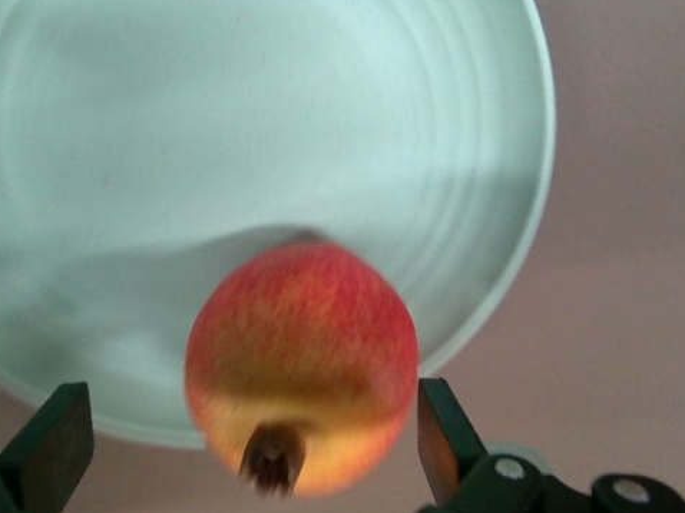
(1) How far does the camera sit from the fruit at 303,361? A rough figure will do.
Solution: Depth: 15cm.
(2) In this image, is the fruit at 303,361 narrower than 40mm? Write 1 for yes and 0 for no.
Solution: 0
